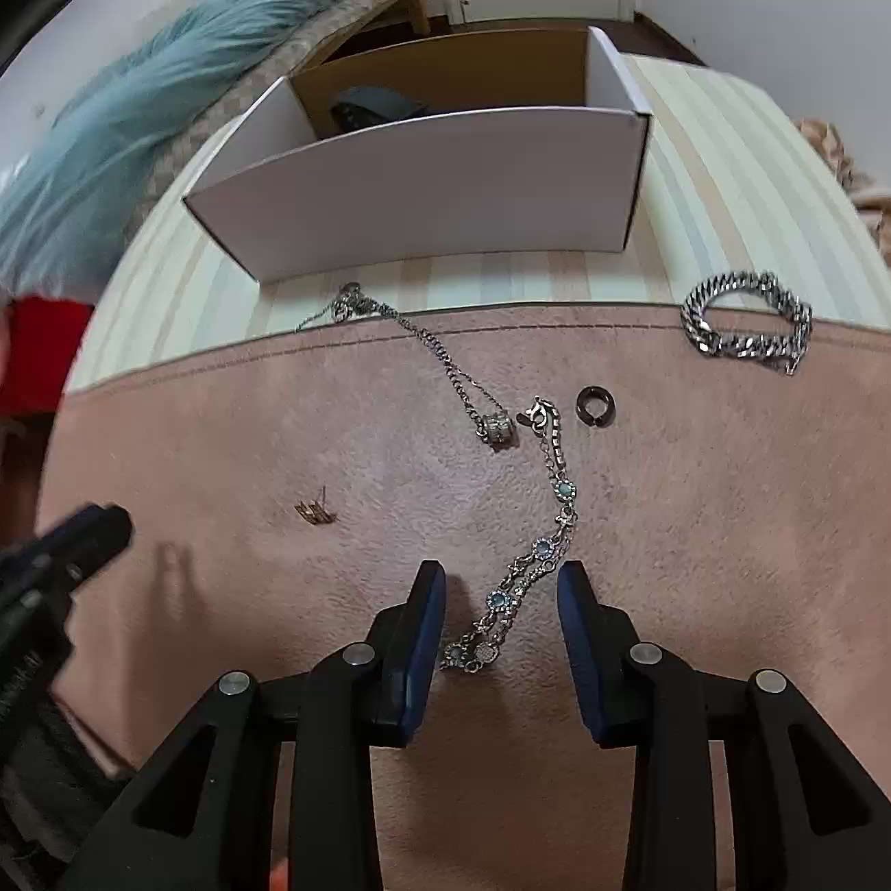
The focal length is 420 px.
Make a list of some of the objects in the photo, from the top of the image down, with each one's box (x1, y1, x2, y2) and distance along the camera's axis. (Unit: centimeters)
1. white cardboard box: [184, 28, 650, 282], 10.8 cm
2. silver chain bracelet: [681, 271, 813, 376], 14.0 cm
3. silver pendant necklace: [328, 282, 578, 674], 12.6 cm
4. silver chain bracelet: [441, 397, 578, 674], 12.5 cm
5. gold earring: [294, 487, 337, 525], 13.6 cm

